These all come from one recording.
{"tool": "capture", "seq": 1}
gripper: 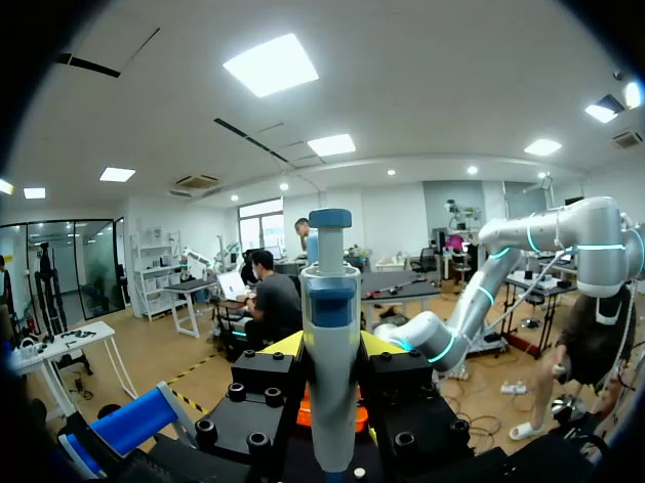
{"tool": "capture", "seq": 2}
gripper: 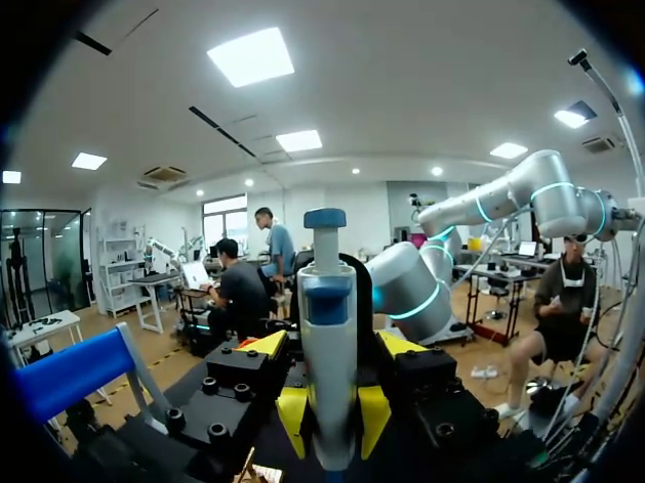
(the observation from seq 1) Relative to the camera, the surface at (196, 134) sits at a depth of 2.05 metres.
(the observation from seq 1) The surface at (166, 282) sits 3.71 metres from the camera.
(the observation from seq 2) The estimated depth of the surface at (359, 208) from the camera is 5.35 metres.
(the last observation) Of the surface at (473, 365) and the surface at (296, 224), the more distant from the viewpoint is the surface at (296, 224).
